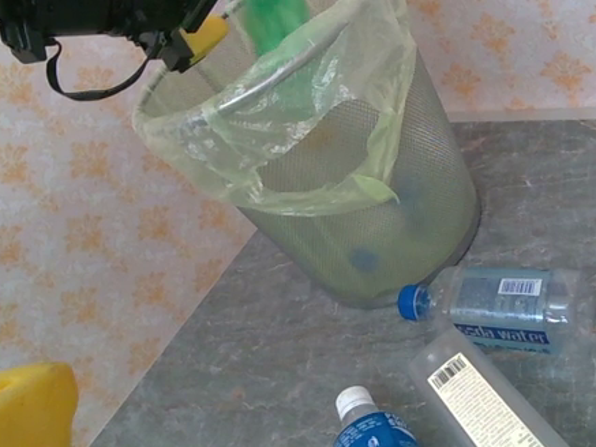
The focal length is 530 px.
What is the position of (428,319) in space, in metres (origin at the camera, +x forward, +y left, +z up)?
(0.507, -0.125, -0.091)

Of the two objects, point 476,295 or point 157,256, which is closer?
point 476,295

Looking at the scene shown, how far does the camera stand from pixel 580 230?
475mm

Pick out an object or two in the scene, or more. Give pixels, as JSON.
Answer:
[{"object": "tall clear bottle", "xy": [503, 431]}]

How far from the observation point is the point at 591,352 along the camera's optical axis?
15.73 inches

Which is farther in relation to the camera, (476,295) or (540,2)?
(540,2)

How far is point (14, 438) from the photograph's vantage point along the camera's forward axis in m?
0.083

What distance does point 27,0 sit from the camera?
0.318 metres

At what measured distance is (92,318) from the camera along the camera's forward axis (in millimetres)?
733

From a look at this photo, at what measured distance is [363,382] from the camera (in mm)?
505

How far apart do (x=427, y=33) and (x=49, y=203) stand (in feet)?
1.705

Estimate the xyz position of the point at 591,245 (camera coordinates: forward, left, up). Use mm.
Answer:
(459, -263, -21)

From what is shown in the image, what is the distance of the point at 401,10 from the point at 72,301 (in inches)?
21.57

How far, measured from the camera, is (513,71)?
624mm

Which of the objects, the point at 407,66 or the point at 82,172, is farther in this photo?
the point at 82,172

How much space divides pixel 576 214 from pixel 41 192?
1.988 feet

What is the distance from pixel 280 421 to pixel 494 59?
48.3 cm

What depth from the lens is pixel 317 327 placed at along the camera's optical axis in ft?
1.922
